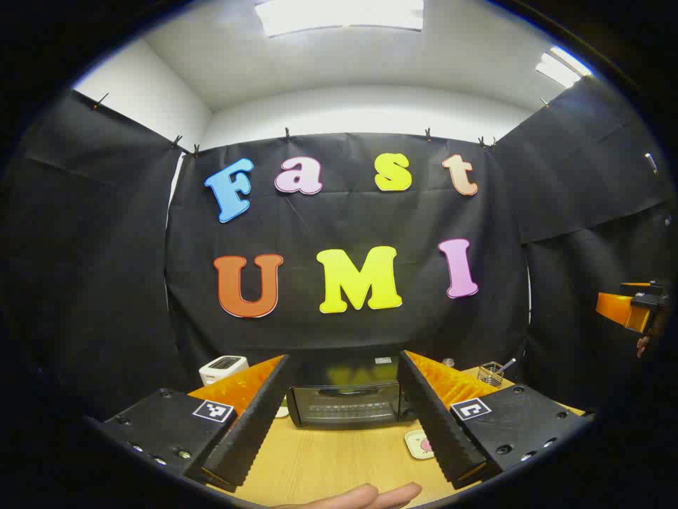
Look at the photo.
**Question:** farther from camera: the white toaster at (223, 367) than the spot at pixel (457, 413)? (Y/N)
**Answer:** Y

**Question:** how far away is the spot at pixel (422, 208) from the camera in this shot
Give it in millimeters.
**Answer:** approximately 936 mm

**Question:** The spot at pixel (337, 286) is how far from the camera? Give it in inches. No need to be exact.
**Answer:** approximately 34 in

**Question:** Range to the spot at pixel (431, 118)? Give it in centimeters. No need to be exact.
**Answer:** approximately 112 cm

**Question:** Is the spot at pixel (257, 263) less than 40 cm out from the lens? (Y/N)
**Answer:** N

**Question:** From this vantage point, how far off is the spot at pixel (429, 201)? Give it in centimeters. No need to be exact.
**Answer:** approximately 93 cm

